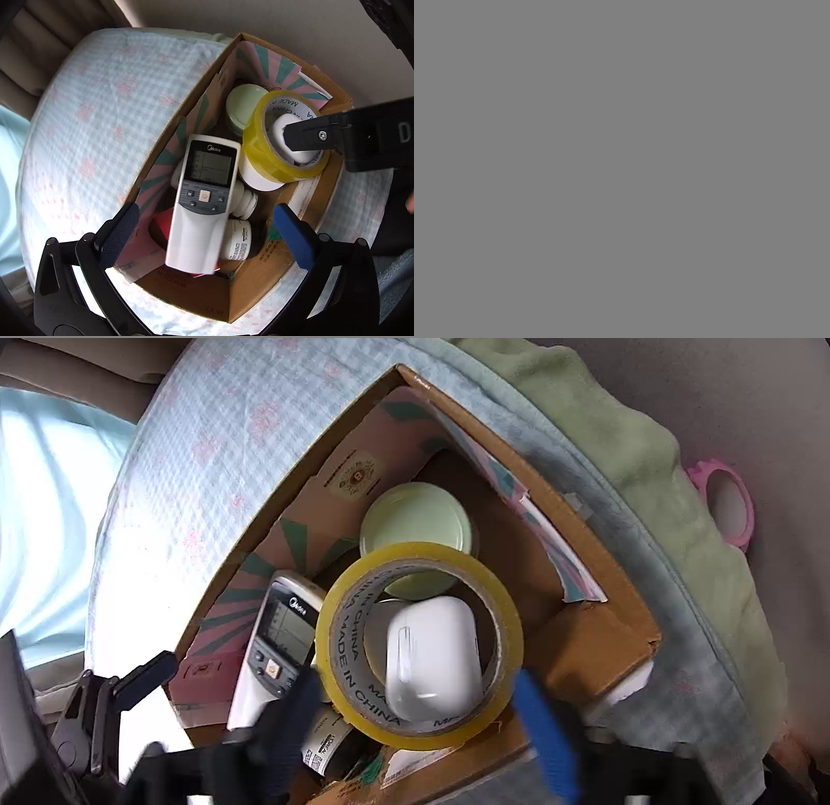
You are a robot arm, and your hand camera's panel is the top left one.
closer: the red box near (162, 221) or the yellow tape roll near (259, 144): The yellow tape roll
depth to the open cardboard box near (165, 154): 15.4 cm
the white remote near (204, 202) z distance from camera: 16.1 cm
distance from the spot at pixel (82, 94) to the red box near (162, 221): 33.1 cm
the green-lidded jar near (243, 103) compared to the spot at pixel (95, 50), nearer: The green-lidded jar near (243, 103)
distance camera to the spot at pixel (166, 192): 21.1 cm
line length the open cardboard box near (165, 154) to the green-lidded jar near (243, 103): 11.6 cm
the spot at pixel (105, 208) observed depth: 22.9 cm
